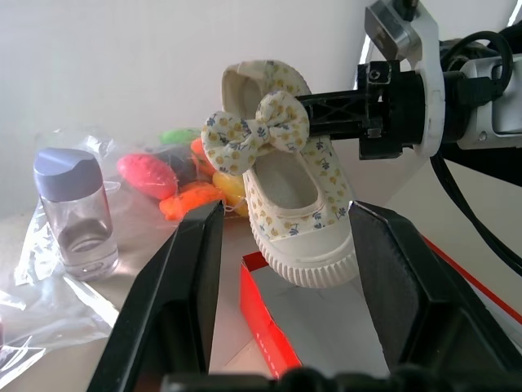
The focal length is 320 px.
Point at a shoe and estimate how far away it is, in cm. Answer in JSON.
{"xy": [299, 198], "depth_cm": 21.8}
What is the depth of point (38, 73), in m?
0.474
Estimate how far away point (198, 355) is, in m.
0.069
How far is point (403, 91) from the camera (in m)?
0.182
